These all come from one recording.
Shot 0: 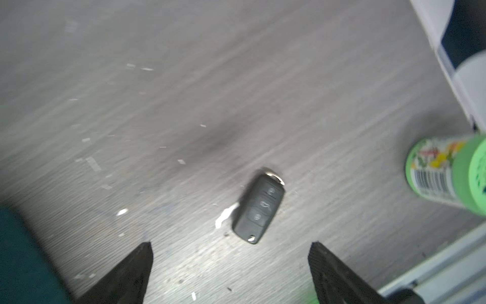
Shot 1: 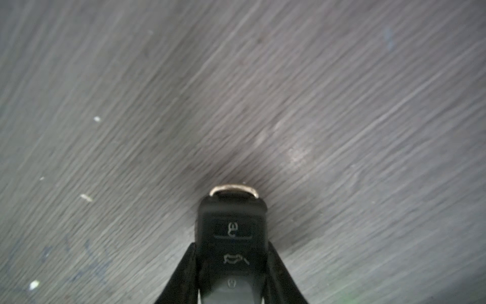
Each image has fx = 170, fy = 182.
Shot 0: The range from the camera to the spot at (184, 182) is 178 mm.
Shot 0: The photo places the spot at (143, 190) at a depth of 178 mm.
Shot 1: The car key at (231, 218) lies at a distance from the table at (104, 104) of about 77 mm.
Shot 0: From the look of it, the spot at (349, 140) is 177 mm from the camera.
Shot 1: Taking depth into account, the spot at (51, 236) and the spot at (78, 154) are 58 mm apart.
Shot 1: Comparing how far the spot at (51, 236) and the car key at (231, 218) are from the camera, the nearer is the car key at (231, 218).
